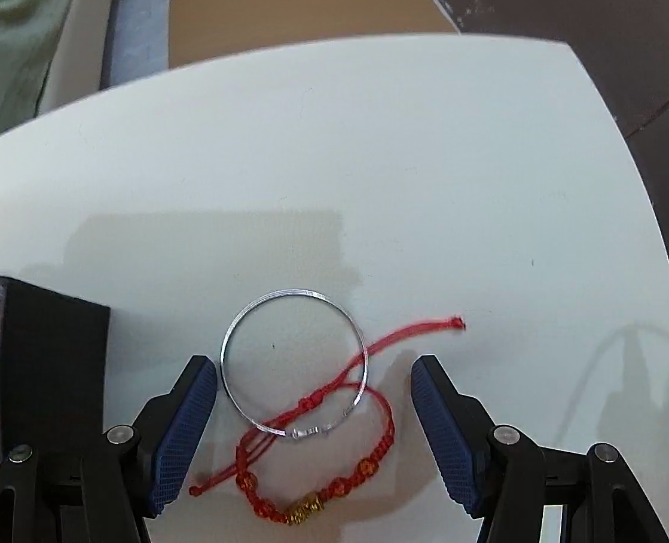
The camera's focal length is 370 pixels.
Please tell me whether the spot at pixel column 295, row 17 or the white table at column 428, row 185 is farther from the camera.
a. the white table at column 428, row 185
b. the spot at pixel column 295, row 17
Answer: b.
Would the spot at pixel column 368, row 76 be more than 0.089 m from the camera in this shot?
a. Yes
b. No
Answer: a.
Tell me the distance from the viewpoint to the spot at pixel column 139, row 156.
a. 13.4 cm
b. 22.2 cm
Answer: a.
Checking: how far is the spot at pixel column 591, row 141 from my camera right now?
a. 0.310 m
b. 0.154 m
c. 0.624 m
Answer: b.
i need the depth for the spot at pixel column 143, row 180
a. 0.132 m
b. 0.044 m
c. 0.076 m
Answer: a.
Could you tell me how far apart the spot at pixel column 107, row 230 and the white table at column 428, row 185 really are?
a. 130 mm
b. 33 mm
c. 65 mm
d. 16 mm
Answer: a.
